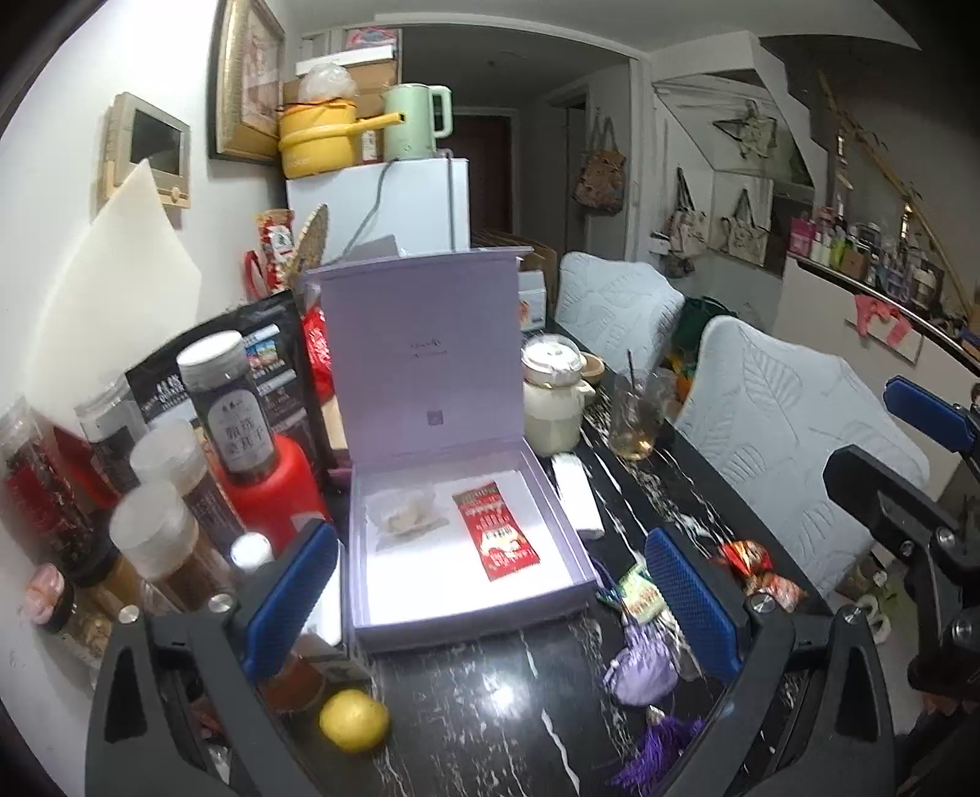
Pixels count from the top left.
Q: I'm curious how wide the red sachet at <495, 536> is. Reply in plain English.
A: A gripper closing on the red sachet at <495, 536> needs an opening of about 5.4 centimetres.
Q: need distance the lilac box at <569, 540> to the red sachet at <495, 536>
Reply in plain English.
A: A string stretched from the lilac box at <569, 540> to the red sachet at <495, 536> would measure 8.6 centimetres.
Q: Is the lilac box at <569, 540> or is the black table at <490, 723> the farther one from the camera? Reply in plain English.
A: Between the lilac box at <569, 540> and the black table at <490, 723>, the greater distance from the camera belongs to the lilac box.
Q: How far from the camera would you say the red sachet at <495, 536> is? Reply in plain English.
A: The depth of the red sachet at <495, 536> is 39.9 centimetres.
